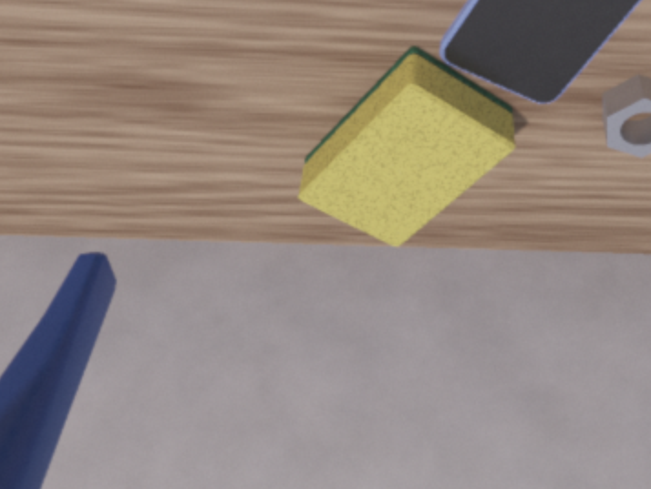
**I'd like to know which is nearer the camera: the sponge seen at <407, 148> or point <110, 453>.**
The sponge seen at <407, 148>.

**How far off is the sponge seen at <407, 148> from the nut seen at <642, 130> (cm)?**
13.4 cm.

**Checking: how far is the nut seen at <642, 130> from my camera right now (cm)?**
46.2 cm.

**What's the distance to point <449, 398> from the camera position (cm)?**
63.2 cm.

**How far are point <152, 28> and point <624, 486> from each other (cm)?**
42.1 cm.

